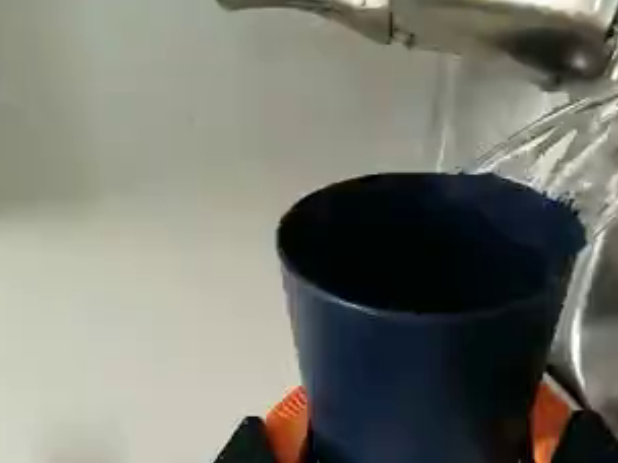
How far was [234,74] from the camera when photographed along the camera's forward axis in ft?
1.435

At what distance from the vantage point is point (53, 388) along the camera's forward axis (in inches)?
19.82

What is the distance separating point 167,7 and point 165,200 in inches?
5.77

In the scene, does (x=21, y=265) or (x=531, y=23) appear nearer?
(x=531, y=23)

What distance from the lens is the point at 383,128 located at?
1.513ft

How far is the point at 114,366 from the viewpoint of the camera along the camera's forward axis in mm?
505

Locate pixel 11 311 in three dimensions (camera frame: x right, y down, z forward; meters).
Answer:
(-0.252, 0.074, 0.477)

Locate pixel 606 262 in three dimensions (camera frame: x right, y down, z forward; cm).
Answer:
(23.3, 2.2, 34.7)

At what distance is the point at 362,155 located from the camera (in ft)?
1.530

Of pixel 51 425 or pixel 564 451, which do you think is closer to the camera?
pixel 564 451

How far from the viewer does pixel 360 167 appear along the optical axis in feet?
1.542

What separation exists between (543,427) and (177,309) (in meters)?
0.411

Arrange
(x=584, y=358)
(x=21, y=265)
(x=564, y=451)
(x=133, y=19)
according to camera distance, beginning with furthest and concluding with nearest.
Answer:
(x=21, y=265), (x=133, y=19), (x=584, y=358), (x=564, y=451)

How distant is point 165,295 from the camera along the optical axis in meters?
0.488

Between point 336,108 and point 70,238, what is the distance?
9.84 inches

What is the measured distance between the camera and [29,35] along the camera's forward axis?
1.372ft

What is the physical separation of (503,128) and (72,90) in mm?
349
